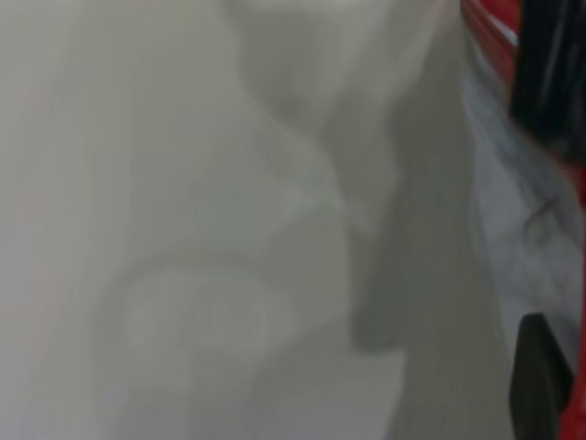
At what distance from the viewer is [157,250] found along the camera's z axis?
0.670 feet

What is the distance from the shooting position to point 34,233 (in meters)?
0.208

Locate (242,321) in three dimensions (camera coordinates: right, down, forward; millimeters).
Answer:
(-14, 29, 193)

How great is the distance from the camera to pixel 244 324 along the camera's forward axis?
19.3 cm

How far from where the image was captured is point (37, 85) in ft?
0.757

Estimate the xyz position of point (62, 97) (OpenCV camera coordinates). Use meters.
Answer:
(-0.077, -0.041, 0.229)

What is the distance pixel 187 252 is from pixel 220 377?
0.129 feet

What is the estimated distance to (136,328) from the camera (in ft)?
0.636

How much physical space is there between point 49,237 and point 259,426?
86 millimetres

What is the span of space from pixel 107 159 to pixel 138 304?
5.1 centimetres

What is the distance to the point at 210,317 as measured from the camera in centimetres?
19.4

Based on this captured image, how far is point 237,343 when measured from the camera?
19.1 centimetres

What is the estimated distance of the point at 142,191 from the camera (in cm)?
21.3

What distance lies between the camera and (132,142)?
8.70 inches

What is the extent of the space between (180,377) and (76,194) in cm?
6.8

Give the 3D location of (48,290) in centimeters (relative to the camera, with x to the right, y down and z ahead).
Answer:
(-7.1, 2.1, 19.9)

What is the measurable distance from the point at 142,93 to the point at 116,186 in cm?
3.6
